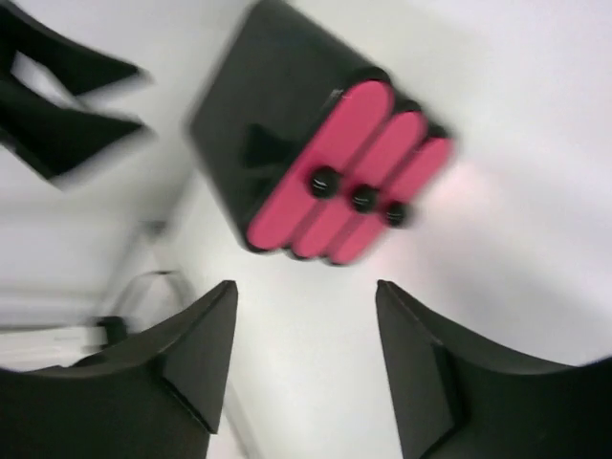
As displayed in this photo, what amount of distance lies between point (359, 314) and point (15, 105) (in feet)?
1.206

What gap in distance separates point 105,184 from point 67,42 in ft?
1.625

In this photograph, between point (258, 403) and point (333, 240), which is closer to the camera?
point (333, 240)

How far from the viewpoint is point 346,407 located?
42.9cm

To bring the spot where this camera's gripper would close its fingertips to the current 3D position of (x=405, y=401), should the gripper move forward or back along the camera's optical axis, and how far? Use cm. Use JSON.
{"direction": "back", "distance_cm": 4.6}

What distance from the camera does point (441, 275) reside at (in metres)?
0.388

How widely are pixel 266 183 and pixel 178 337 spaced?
236mm

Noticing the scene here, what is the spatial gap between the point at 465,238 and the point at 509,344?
107 mm

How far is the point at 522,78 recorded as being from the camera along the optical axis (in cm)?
37.3

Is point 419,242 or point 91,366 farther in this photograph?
point 419,242

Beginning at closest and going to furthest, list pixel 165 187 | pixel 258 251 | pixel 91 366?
pixel 91 366 → pixel 258 251 → pixel 165 187

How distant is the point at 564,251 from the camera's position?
0.323m

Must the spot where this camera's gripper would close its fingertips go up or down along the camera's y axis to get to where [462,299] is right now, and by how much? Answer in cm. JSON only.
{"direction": "down", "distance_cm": 4.3}

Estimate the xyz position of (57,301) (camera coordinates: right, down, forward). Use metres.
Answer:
(-0.613, 0.162, 0.894)

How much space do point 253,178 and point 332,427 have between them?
0.303 m

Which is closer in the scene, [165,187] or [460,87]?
[460,87]

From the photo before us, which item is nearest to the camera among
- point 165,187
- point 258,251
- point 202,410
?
point 202,410

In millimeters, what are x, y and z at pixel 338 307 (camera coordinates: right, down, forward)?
(32, 90, 462)

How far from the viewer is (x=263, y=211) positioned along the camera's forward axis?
0.322 meters

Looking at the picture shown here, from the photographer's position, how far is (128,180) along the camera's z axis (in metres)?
0.798

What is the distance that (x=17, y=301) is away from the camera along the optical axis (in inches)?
32.84

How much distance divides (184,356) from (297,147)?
238 millimetres

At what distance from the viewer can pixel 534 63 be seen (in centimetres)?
36.8

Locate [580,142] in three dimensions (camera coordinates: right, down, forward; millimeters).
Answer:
(238, -82, 330)

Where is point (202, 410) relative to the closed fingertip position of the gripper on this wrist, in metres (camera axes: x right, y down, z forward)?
(-0.026, 0.025, -0.051)

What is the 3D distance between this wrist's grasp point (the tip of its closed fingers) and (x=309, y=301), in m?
0.351

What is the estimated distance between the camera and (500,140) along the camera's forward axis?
0.375 m
